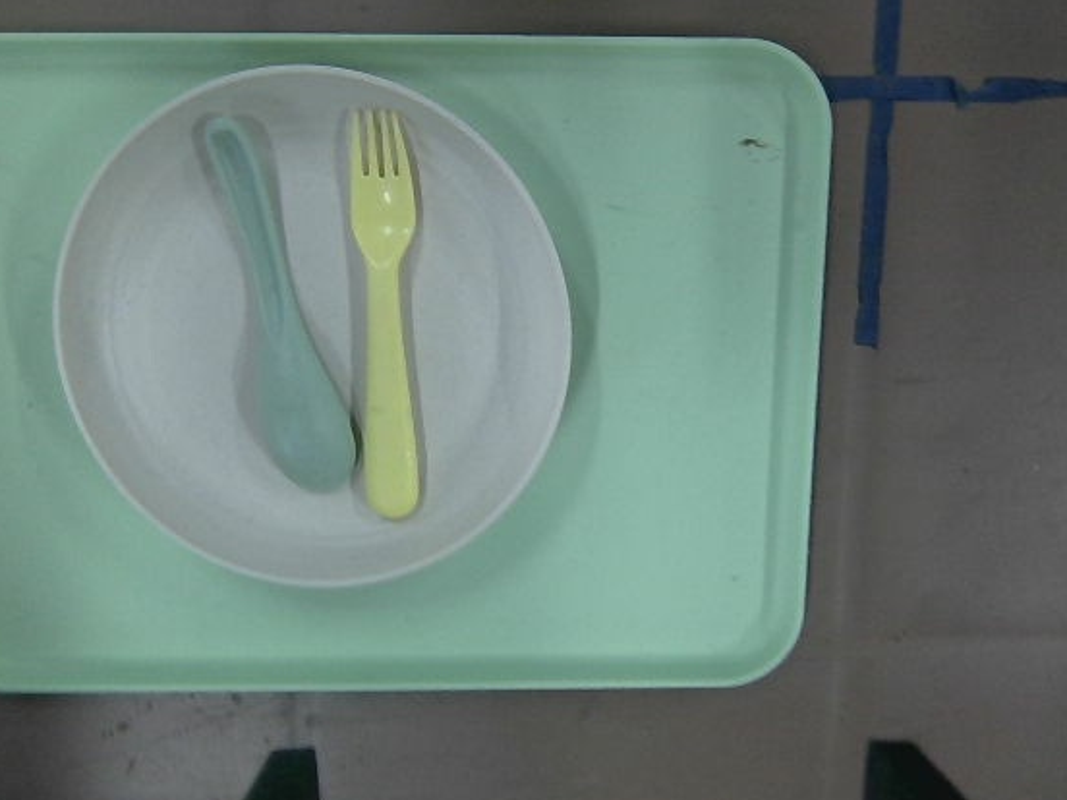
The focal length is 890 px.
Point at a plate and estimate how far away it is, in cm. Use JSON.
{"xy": [157, 331], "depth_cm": 35.9}
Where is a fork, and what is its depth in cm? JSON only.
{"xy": [381, 171], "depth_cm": 35.3}
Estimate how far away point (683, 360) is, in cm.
37.5
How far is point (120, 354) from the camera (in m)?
0.356
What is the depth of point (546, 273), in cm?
34.8
